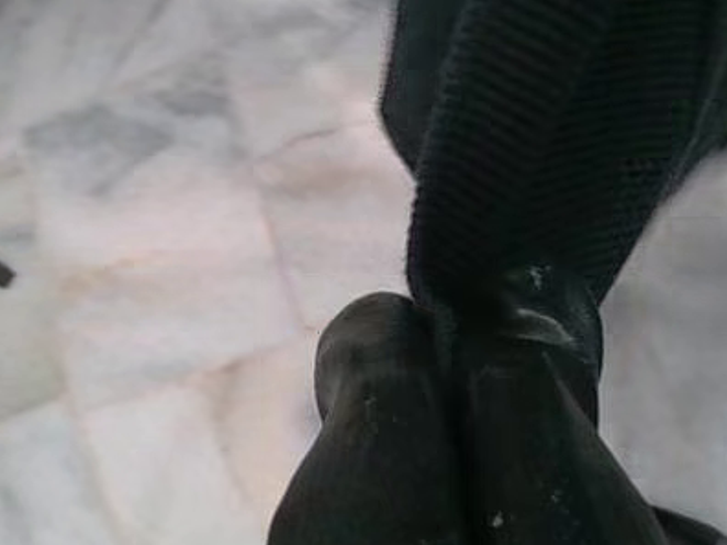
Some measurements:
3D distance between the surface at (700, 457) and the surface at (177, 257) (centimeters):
55
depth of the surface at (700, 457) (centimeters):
62
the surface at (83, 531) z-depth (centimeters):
75
